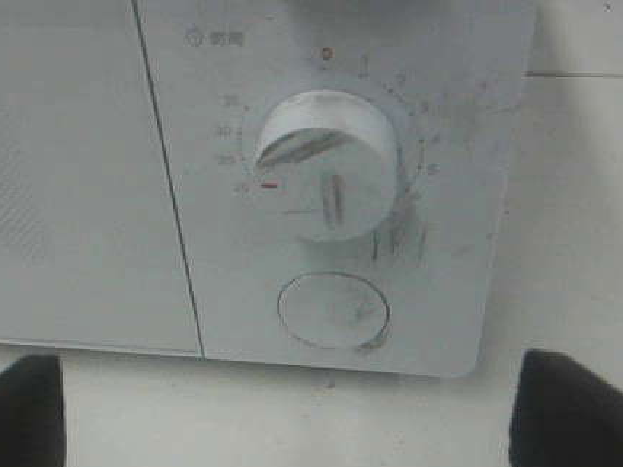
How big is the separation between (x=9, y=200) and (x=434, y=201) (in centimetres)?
12.7

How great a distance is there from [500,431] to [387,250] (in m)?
0.085

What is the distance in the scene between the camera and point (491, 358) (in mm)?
279

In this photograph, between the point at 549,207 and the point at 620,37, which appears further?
the point at 620,37

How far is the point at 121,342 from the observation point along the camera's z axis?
25.8cm

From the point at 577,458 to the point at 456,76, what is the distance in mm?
102

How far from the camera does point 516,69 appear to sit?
0.174 m

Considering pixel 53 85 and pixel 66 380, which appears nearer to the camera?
pixel 53 85

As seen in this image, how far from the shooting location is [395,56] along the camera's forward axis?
0.571 ft

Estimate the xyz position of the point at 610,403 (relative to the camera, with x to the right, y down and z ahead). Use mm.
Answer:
(40, 23, 100)

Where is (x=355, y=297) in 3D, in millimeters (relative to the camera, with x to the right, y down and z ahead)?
(14, 20, 228)

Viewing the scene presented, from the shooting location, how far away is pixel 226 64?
18.0 centimetres

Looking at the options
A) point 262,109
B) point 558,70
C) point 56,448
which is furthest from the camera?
point 558,70

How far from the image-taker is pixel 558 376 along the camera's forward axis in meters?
0.108

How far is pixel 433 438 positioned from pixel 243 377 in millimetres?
72

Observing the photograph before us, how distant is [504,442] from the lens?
251 mm

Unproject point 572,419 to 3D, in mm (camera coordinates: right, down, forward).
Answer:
(36, 25, 102)

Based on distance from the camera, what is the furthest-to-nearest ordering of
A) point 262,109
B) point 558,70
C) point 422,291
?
point 558,70
point 422,291
point 262,109

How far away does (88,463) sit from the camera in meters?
0.247

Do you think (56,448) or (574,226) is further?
(574,226)

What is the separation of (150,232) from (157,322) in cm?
4.1

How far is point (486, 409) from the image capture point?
10.27 inches
